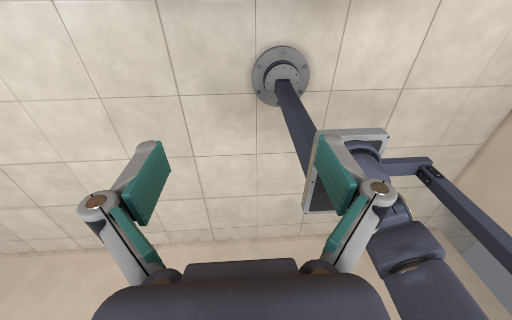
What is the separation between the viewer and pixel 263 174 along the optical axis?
1.837 m

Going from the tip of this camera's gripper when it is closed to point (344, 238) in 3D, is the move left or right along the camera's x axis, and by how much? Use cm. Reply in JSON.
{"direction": "right", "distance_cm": 4.1}

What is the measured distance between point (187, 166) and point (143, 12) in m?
1.042

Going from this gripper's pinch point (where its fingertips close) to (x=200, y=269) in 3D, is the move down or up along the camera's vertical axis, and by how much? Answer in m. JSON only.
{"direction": "down", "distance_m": 0.036}

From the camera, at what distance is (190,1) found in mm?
1062

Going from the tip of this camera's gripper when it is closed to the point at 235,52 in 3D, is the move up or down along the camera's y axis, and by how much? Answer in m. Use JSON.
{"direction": "up", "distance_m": 0.621}

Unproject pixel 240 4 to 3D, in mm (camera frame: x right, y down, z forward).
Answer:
(-80, -803, 1081)

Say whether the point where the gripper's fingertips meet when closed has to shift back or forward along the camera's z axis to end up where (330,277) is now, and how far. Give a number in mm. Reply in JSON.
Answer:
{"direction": "back", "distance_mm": 82}

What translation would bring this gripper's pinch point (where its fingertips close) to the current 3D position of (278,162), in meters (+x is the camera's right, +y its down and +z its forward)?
(0.198, 0.026, 1.626)

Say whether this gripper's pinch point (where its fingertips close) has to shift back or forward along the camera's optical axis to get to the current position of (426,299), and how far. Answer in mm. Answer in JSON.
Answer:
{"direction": "forward", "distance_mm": 114}

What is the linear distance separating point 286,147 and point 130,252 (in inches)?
64.11

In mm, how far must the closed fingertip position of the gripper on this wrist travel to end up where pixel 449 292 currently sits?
296

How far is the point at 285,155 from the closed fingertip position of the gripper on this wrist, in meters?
1.604

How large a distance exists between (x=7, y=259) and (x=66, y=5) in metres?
2.861

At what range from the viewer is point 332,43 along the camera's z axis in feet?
4.007

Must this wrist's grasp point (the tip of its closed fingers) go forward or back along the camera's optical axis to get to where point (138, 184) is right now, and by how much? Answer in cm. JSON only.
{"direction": "back", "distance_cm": 3.6}

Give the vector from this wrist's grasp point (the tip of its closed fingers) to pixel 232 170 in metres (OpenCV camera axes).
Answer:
(-0.192, 0.095, 1.651)

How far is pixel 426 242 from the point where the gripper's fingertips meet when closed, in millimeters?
311

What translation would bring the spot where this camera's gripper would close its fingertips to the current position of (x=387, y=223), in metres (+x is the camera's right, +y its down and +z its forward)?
(0.218, 0.106, 0.196)

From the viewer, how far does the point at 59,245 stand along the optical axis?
2319mm
